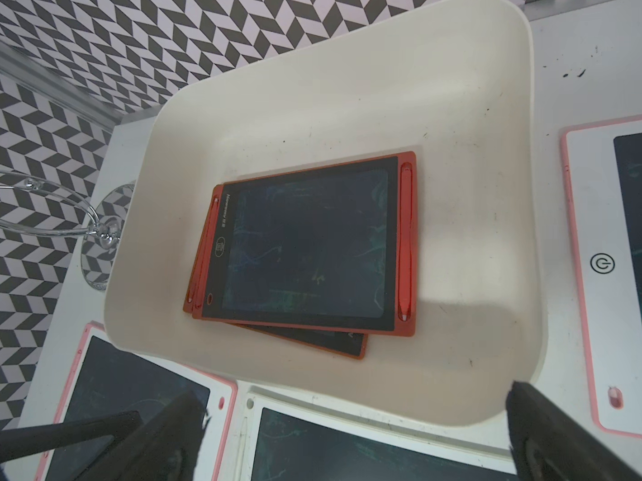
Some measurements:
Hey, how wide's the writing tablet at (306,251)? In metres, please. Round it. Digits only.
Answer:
0.15
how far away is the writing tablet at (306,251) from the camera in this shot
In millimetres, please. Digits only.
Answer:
292
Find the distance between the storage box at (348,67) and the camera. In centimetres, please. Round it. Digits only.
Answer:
28
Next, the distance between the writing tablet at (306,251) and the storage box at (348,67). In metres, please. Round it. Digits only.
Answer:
0.16
